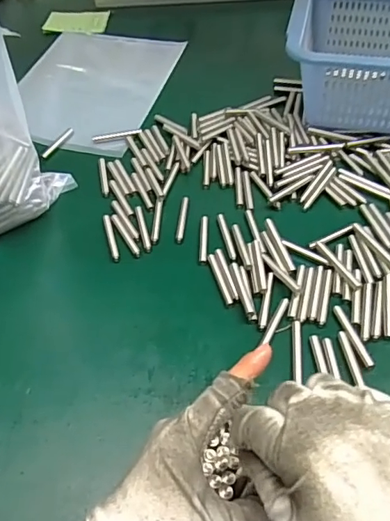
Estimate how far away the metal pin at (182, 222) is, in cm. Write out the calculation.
Opposite edges: (186, 196), (178, 243)
Physical size ≈ 4.7 cm
Apparent size = √((186 - 178)² + (243 - 196)²) = 48 px
Focal length ≈ 500 px
Depth = focal length · physical size / apparent size = 500 · 4.7 / 48 = 49.0 cm
